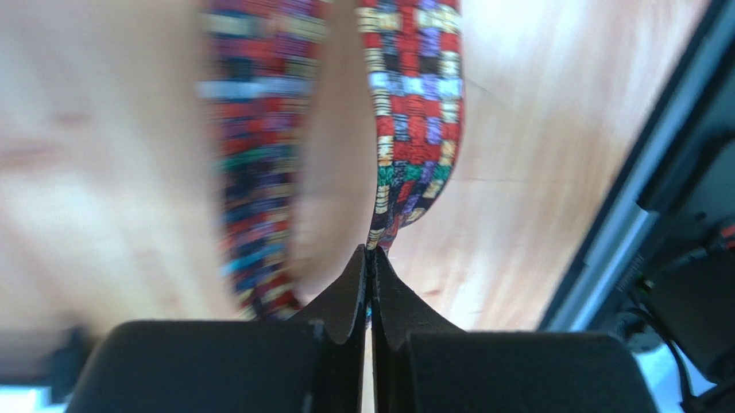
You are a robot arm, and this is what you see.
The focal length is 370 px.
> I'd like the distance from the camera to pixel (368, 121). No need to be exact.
7 in
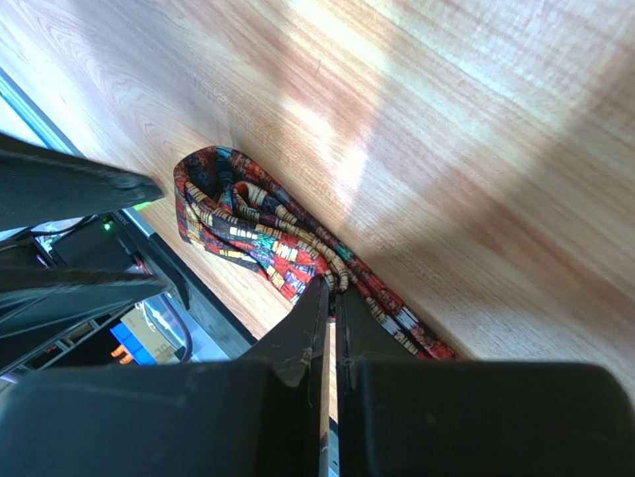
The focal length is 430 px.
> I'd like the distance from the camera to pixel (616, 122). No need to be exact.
2 in
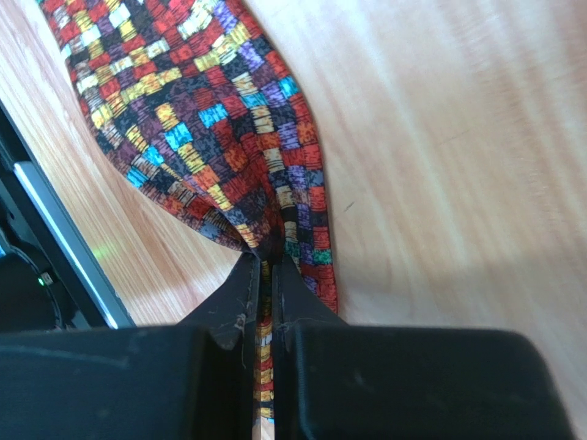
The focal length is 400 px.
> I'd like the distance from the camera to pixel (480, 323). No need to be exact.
5 in
